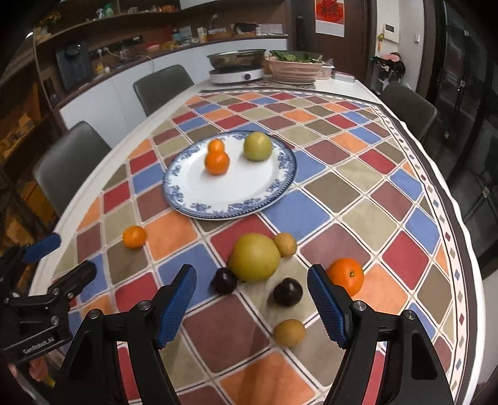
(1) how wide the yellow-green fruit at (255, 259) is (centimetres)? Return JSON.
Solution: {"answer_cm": 4.4}
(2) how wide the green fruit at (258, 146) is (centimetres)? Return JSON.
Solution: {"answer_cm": 4.6}
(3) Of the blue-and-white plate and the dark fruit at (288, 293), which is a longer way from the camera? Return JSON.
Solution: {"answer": "blue-and-white plate"}
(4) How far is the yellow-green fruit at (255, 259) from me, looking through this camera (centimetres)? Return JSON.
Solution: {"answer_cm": 16.8}
